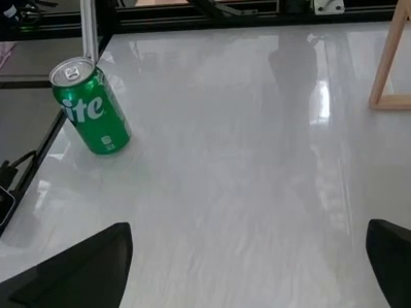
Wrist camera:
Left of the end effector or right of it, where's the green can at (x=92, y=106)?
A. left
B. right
A. left
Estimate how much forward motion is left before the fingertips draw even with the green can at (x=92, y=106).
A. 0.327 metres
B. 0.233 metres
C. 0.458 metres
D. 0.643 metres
A. 0.327 metres
